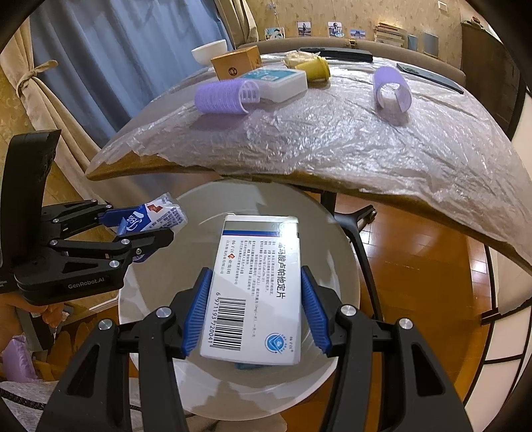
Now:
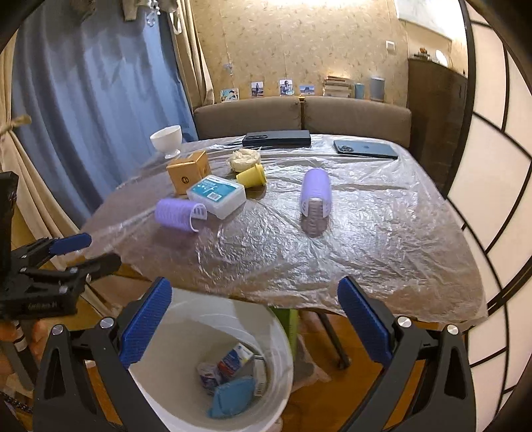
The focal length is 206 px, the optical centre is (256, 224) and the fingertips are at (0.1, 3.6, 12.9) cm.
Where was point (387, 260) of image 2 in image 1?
[478, 171]
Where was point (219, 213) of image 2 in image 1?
[275, 96]
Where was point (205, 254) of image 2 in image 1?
[258, 131]
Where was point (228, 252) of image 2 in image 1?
[289, 128]
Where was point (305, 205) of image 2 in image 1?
[382, 92]
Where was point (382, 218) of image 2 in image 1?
[462, 132]
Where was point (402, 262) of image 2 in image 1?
[492, 180]
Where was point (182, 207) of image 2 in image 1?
[229, 85]
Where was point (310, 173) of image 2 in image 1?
[382, 69]
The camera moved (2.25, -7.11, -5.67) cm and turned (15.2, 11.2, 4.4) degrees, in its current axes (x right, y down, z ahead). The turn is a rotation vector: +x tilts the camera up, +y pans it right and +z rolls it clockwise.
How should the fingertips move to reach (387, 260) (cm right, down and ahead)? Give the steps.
Same point in image 1: (478, 171)
Lens distortion: too large to triangulate
Depth ≈ 19.7 cm
Right of the camera ≈ 15.0 cm
Down from the camera ≈ 4.0 cm
Offset = (right, down, depth) - fingertips = (15.0, 4.0, 19.7) - (0.1, 3.6, 12.9) = (14.9, 0.4, 6.8) cm
Between the fingers? no
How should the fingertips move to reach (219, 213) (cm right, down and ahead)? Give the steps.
Same point in image 1: (275, 96)
Lens distortion: too large to triangulate
Depth ≈ 27.8 cm
Right of the camera ≈ -5.1 cm
Down from the camera ≈ -1.6 cm
Offset = (right, down, depth) - fingertips = (-5.1, -1.6, 27.8) - (0.1, 3.6, 12.9) = (-5.2, -5.2, 14.9) cm
Between the fingers? no
